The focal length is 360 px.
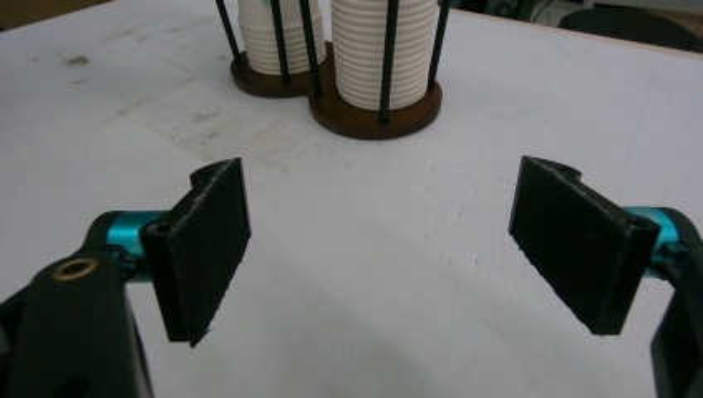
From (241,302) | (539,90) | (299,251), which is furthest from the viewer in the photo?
(539,90)

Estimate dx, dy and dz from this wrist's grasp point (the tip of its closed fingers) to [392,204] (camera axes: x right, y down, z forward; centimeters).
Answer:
(1.6, -0.5, 10.1)

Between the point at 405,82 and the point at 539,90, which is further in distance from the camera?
the point at 539,90

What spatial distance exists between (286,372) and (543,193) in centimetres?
11.9

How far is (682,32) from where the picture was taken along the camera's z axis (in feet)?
2.721

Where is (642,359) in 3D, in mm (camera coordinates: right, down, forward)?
(119, 65, 146)

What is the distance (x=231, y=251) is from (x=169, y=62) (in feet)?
1.143

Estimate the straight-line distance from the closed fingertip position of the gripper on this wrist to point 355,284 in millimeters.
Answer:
72

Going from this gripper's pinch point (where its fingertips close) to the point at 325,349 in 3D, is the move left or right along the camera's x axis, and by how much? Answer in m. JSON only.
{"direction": "left", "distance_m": 0.019}

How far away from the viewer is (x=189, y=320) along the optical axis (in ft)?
0.251

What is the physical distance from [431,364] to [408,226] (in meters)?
0.075

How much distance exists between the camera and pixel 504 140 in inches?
9.94

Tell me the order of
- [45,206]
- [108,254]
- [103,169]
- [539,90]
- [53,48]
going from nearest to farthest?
[108,254], [45,206], [103,169], [539,90], [53,48]

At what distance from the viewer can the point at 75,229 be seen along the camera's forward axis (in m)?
0.210

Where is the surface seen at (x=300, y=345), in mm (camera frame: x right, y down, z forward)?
(-21, 63, 156)

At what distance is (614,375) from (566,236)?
0.097 metres

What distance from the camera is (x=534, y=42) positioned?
371 millimetres

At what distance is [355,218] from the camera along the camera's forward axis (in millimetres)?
206

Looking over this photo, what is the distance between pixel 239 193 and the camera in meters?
0.111

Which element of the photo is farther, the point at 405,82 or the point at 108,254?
the point at 405,82

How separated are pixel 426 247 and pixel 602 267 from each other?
11.6 centimetres

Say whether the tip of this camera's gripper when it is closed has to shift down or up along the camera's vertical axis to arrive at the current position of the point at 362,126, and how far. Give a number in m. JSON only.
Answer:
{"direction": "up", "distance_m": 0.060}

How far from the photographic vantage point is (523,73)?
12.71 inches

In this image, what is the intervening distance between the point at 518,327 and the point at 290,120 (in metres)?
0.209

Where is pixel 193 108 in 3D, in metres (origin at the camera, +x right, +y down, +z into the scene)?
(-0.132, -0.077, 0.302)

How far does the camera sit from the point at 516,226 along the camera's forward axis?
11.2 cm

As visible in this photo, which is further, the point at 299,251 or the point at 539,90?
the point at 539,90
